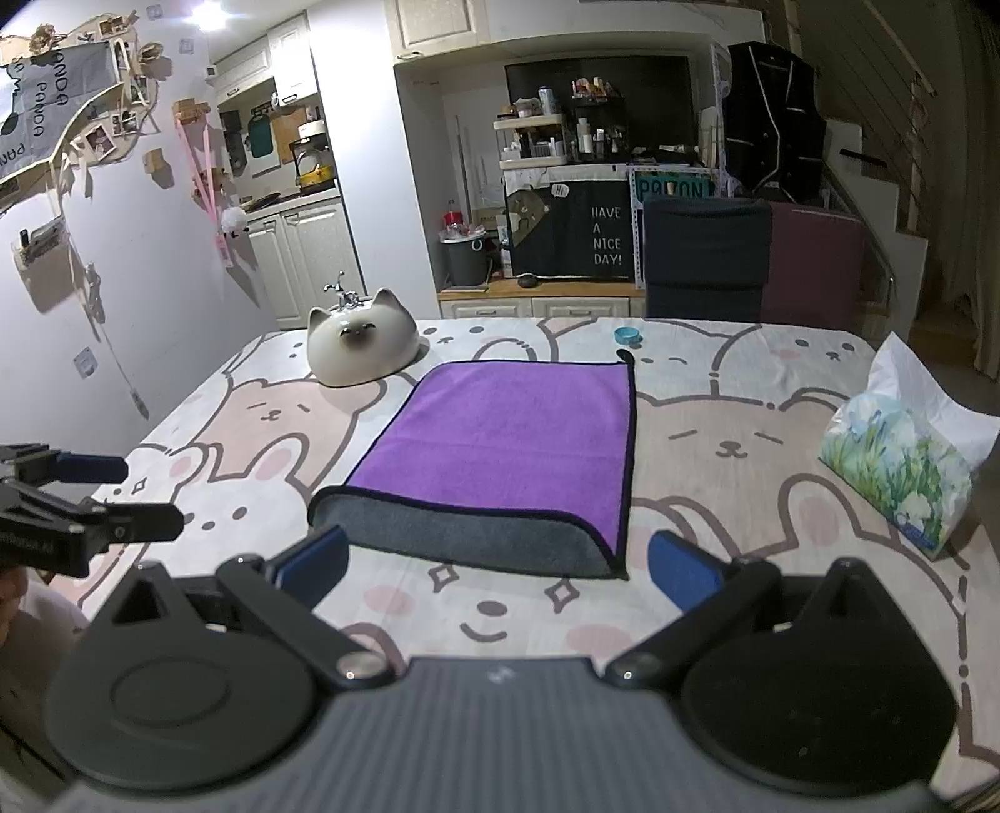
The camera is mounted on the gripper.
### How much jaw opening does the white cat-shaped ceramic bowl near (362,343) require? Measure in centimetres. Leave out the unit.
11.2

### Roughly how far is the white cat-shaped ceramic bowl near (362,343) from the tissue pack near (890,455) in the actual scene? Measure in centimetres. Leave out the unit.
66.5

### What's the depth of the tissue pack near (890,455) in this frame? Measure in centimetres. Leave out the unit.
31.7

### Along its longest axis, how long is the white cat-shaped ceramic bowl near (362,343)? Measure in centimetres. Leave out the unit.
17.4

### Distance of the white cat-shaped ceramic bowl near (362,343) from the lens? Measure in centimetres. Leave out the unit.
64.4

